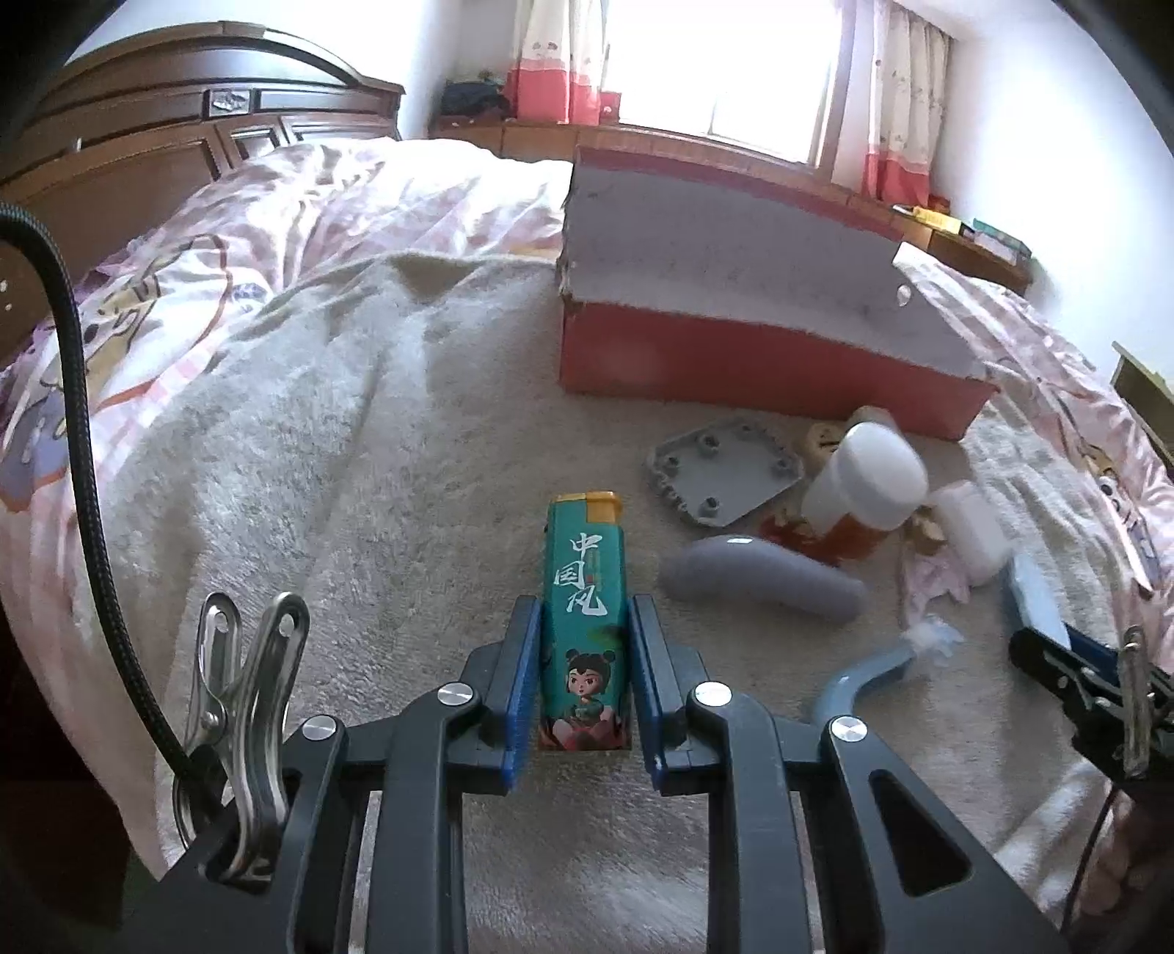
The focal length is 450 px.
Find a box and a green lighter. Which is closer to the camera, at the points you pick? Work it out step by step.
Box: pixel (715, 286), depth ≈ 30.2 cm
Green lighter: pixel (585, 594), depth ≈ 11.7 cm
Compare the depths: 11.7 < 30.2
Closer: green lighter
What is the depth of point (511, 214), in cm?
40.1
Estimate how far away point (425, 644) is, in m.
0.127
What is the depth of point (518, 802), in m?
0.101
